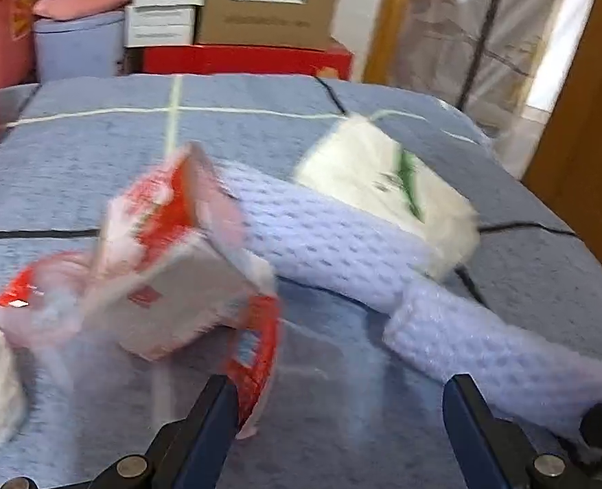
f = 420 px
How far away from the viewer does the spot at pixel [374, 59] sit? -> Depth: 90.8 cm.
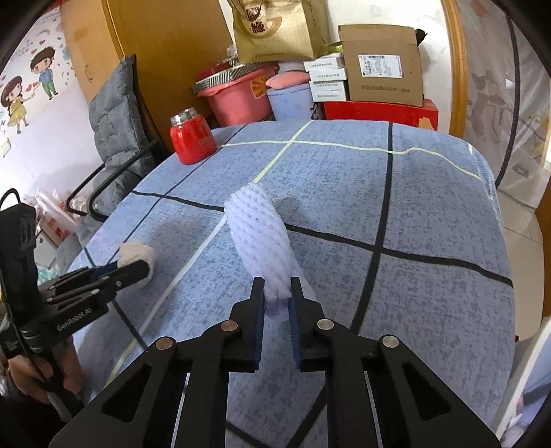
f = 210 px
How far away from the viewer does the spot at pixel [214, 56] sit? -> Depth: 66.6 cm.
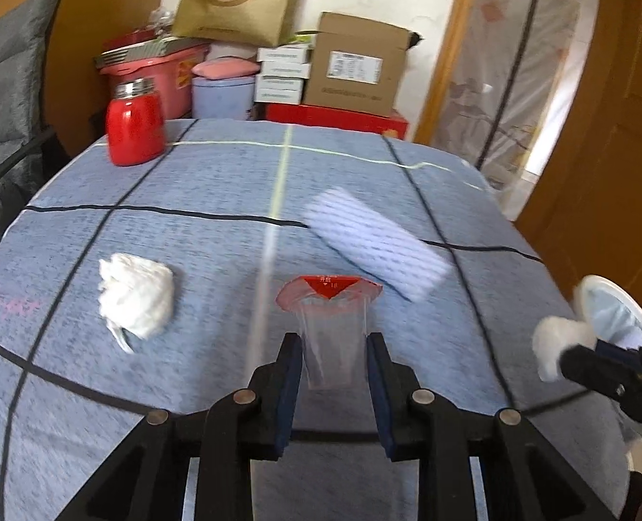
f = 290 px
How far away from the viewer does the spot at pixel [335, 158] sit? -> Depth: 35.0 cm.
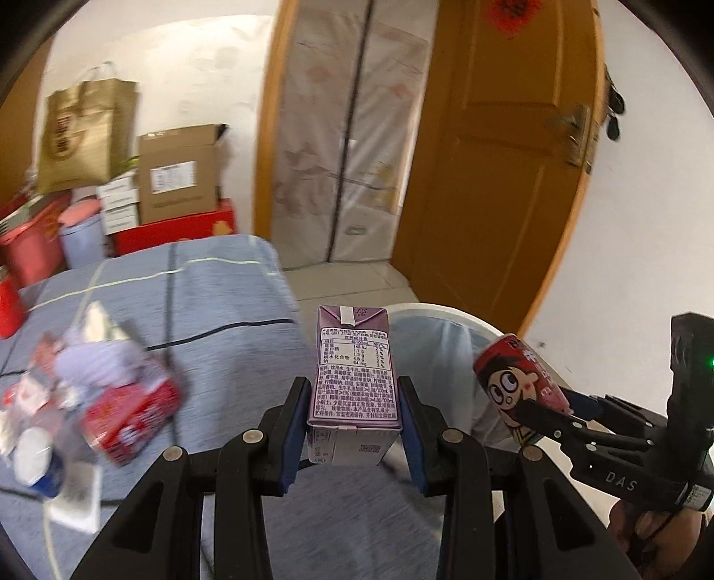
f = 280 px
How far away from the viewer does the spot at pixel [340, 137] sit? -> Depth: 110.6 cm.
